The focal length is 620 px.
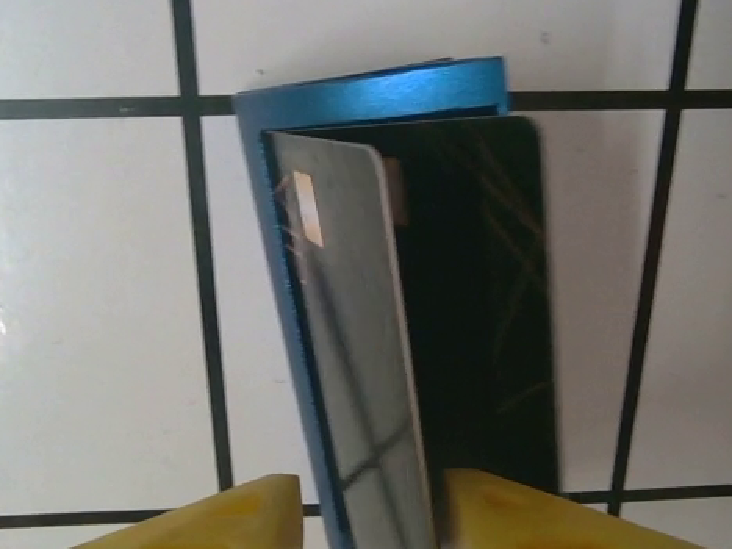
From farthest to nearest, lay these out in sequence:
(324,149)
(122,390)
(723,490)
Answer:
(723,490) > (122,390) > (324,149)

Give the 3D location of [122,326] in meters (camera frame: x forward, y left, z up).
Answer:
(0.137, 0.055, -0.012)

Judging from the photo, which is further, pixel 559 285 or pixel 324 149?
pixel 559 285

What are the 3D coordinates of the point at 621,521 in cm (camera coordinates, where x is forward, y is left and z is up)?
(7.2, -3.0, -2.9)

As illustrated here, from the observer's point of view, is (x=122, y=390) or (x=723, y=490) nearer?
(x=122, y=390)

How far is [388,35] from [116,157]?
0.06 meters

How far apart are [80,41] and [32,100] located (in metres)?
0.02

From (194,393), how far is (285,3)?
88mm

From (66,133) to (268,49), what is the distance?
44 millimetres

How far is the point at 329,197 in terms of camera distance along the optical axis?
0.08 metres

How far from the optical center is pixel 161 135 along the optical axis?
0.409 feet

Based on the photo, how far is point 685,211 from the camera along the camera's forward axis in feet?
0.45

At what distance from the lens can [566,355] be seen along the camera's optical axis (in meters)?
0.15

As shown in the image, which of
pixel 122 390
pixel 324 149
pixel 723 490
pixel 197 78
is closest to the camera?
pixel 324 149

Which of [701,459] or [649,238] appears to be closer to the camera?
[649,238]

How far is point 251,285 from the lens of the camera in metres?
0.14

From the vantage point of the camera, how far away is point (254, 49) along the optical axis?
121mm

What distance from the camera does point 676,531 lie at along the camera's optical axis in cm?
16.7

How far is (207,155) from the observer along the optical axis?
4.98 inches

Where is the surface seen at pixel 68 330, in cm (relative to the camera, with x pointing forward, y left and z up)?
(13.7, 6.7, -1.3)

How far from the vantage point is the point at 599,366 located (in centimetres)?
14.9

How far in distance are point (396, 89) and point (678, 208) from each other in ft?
0.27

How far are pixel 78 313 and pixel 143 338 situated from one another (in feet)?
0.05
